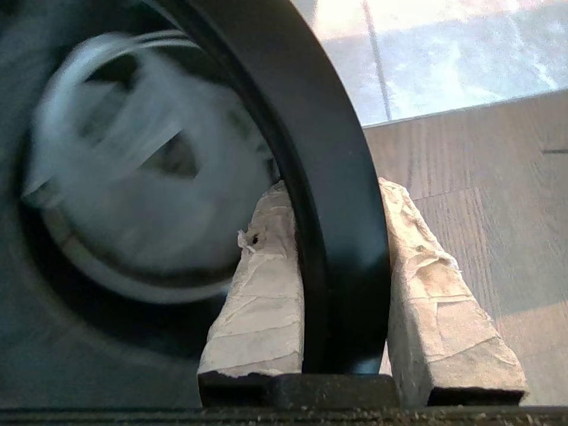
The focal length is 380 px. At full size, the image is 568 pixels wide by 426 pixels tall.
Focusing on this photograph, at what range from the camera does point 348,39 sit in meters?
0.613

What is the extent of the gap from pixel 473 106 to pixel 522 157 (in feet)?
0.415

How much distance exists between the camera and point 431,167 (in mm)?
625

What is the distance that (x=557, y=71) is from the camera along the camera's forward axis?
0.637 m

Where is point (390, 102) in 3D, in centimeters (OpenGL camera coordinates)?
(17.4, 18.1, -61.8)

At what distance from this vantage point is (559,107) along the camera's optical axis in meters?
0.642

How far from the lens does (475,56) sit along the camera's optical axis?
626 mm

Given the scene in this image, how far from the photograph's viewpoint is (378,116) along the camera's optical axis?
617 mm

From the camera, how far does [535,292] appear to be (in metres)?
0.645

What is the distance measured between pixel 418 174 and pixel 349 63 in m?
0.212

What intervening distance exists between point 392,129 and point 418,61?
0.399 feet

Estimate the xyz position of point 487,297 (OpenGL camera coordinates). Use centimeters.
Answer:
(34.9, -14.4, -63.6)

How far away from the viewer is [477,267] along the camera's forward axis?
63.5cm

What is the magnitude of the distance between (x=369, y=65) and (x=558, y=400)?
66.8 cm

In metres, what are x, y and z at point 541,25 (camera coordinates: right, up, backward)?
(0.444, 0.325, -0.633)

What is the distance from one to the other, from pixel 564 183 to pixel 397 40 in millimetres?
387

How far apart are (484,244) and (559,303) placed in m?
0.180

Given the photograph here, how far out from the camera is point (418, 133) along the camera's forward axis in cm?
62.3
